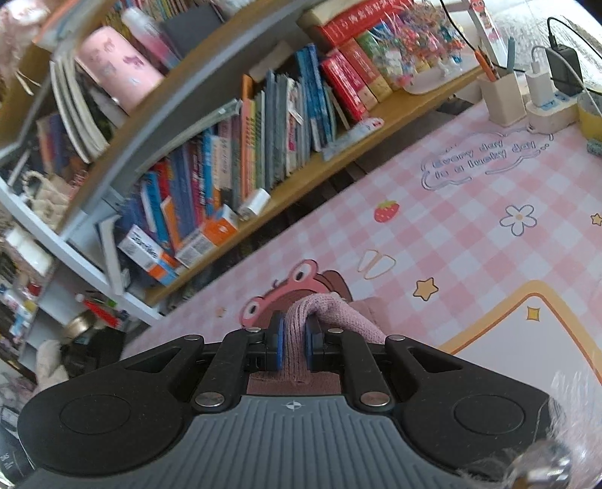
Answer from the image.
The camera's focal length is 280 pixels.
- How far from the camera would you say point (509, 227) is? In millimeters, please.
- about 215 millimetres
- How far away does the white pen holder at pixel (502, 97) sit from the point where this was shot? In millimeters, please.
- about 258 millimetres
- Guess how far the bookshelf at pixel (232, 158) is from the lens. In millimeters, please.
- about 509 millimetres
